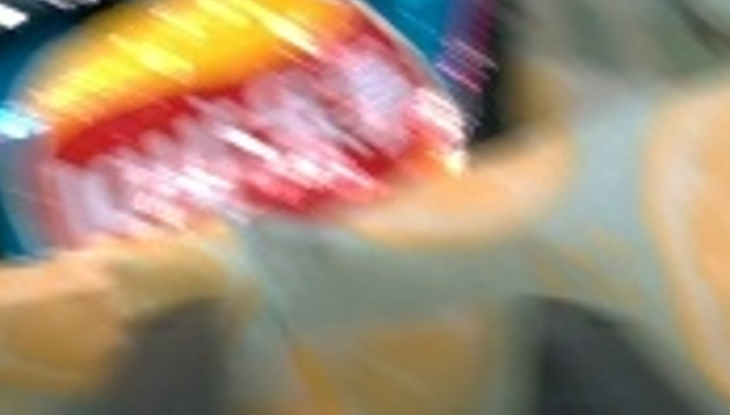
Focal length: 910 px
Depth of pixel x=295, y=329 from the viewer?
103 millimeters
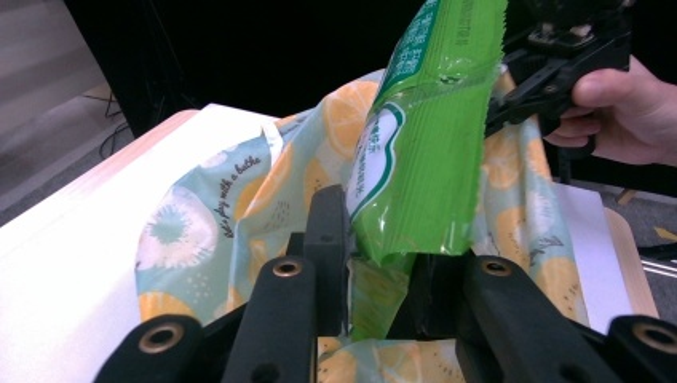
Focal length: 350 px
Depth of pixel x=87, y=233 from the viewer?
317 millimeters
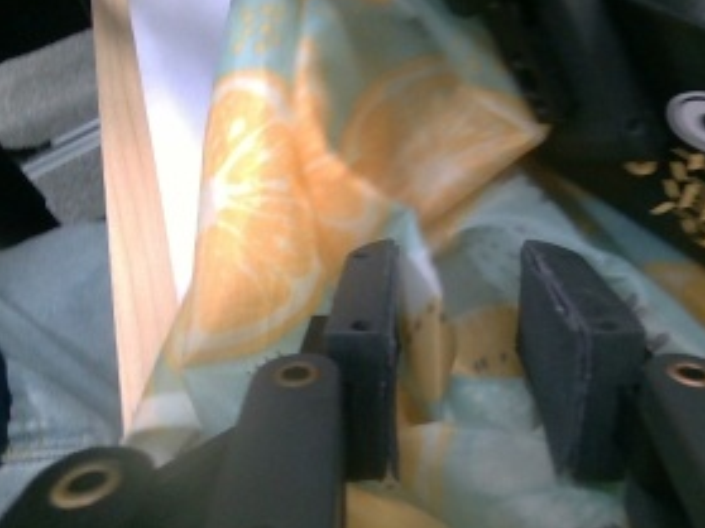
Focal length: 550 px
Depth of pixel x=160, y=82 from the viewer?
224 millimeters
